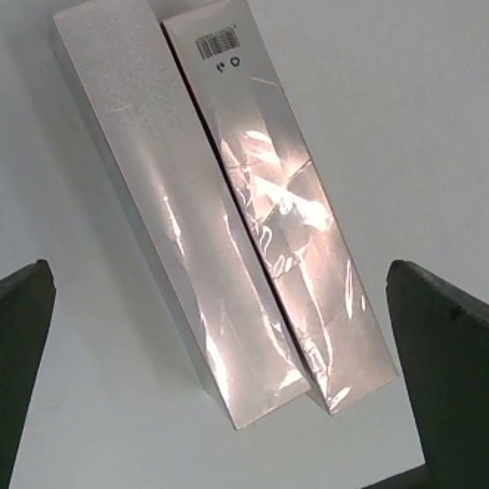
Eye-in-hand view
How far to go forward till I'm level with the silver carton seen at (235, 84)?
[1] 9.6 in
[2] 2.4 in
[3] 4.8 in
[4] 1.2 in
3
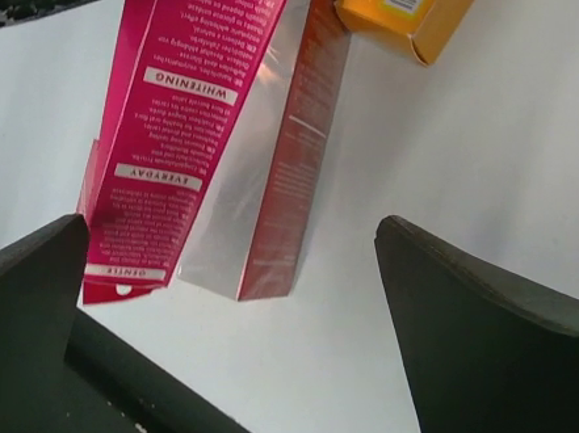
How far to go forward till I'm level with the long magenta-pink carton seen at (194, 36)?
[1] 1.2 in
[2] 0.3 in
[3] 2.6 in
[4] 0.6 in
1
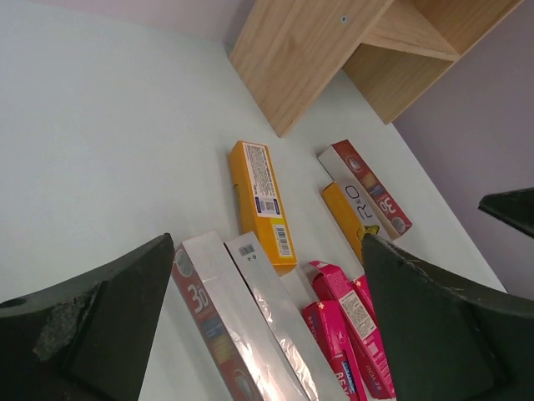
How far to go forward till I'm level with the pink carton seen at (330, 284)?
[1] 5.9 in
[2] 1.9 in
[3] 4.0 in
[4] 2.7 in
3
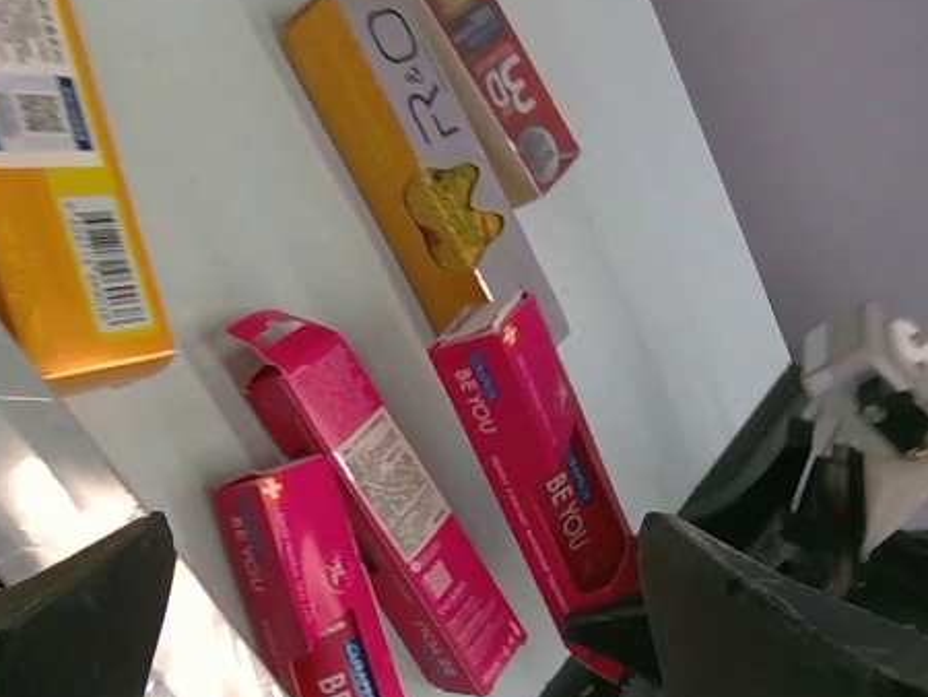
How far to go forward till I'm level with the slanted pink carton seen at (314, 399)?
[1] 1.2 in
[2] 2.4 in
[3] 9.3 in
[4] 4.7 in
4
